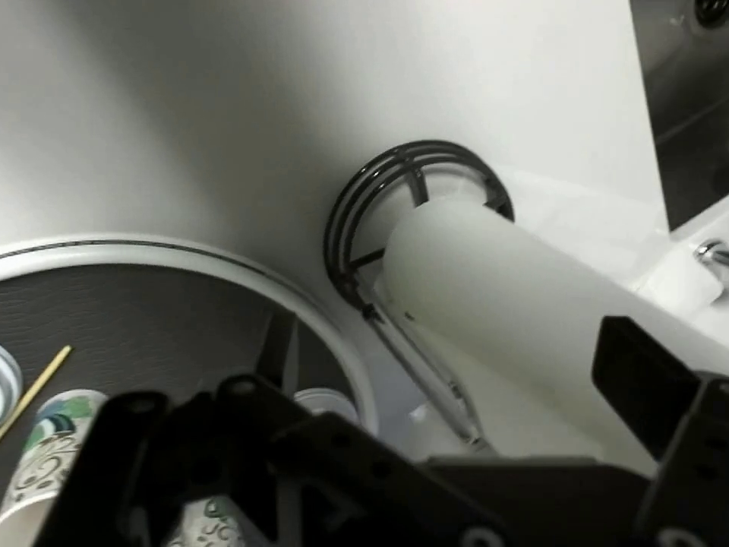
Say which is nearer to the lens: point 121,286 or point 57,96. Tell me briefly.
Of point 121,286 and point 57,96, the camera is closer to point 57,96.
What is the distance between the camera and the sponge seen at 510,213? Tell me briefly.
I can't find the sponge in this picture.
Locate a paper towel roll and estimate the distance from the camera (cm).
534,296, 30.4 cm
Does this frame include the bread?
no
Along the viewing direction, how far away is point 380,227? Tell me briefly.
From the lens, point 380,227 is about 45.9 cm away.
